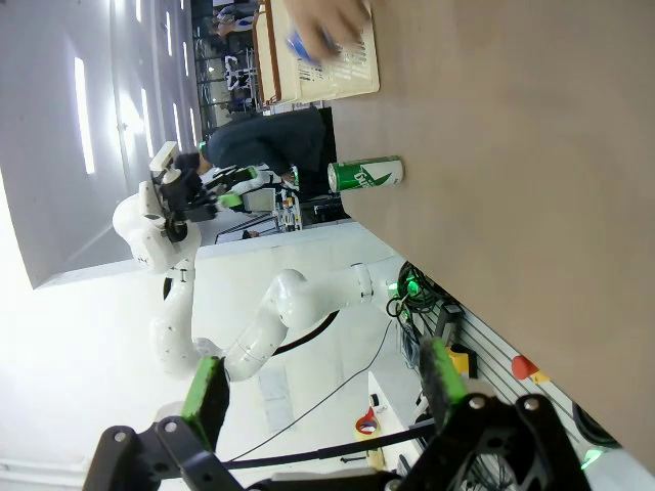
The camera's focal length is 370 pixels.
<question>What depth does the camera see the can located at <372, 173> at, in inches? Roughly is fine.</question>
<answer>It's 25 in away.</answer>
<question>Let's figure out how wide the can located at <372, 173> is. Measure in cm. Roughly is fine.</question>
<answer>About 5 cm across.</answer>
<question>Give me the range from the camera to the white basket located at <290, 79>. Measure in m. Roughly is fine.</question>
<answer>That's 0.62 m.</answer>
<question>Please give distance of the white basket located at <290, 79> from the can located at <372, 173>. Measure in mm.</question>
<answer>I'd say 231 mm.</answer>
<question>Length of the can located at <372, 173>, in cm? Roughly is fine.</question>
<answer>around 14 cm</answer>
